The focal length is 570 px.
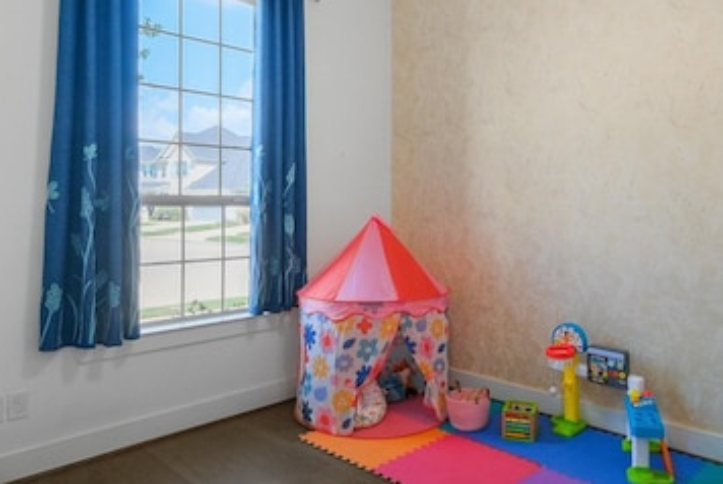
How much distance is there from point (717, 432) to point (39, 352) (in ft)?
9.97

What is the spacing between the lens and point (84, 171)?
269 centimetres

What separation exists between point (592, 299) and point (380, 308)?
1.11 metres

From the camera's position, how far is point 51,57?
8.80ft

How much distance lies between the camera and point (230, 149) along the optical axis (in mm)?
3357

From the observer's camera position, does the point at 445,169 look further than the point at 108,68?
Yes

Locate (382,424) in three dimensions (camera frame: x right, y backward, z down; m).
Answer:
(0.14, -3.10, 0.96)

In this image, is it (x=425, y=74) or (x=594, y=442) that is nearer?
(x=594, y=442)

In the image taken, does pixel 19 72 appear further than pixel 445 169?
No

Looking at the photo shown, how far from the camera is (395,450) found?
2.79 m

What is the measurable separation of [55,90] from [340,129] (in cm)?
159

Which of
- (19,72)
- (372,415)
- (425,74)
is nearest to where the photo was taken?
(19,72)

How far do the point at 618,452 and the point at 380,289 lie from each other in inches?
55.0

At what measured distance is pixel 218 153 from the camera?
332 cm

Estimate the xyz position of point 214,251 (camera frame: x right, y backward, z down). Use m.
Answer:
(-0.80, -3.37, 0.04)

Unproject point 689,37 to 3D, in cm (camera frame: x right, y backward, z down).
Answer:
(154, -241, -96)

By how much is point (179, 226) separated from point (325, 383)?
1150 mm

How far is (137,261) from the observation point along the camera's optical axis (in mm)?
2918

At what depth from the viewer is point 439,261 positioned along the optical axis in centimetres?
370

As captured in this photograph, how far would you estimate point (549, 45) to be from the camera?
299cm

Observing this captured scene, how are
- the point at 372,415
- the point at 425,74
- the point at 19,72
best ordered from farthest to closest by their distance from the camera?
1. the point at 425,74
2. the point at 372,415
3. the point at 19,72

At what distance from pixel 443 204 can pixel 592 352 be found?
1.33m

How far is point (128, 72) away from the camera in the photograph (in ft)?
9.16
